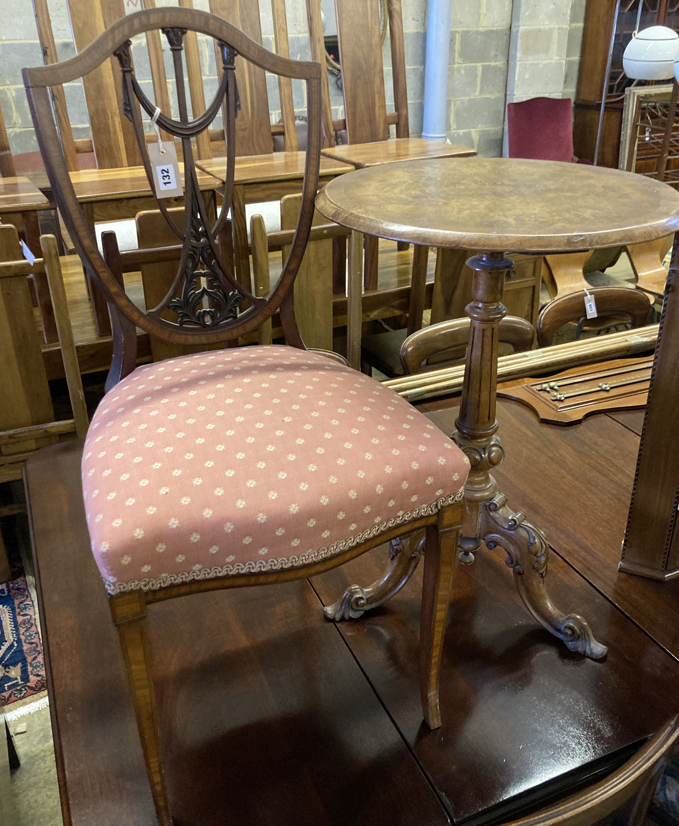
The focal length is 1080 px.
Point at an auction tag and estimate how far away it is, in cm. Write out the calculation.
Position in the image: (165, 169)
Opposite edges: (160, 143), (171, 197)
Size in pixels = sqrt((171 - 160)^2 + (197 - 143)^2) = 55 px
Actual size ≈ 8.3 cm
Distance = focal length * actual size / size in pixels = 1080 * 8.3 / 55 = 163.0 cm
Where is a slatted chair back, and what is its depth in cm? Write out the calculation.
Position in the image: (198, 239)
Opposite edges: (149, 11), (205, 344)
Size in pixels = sqrt((205 - 149)^2 + (344 - 11)^2) = 338 px
Actual size ≈ 49.9 cm
Distance = focal length * actual size / size in pixels = 1080 * 49.9 / 338 = 159.4 cm
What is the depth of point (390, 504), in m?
1.349
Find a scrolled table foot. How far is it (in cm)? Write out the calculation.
Position in the image: (533, 574)
Opposite edges: (487, 501), (591, 658)
Size in pixels = sqrt((591 - 487)^2 + (658 - 501)^2) = 188 px
Actual size ≈ 28.2 cm
Distance = focal length * actual size / size in pixels = 1080 * 28.2 / 188 = 162.0 cm
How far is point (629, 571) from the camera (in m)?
1.743
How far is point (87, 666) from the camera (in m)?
1.594
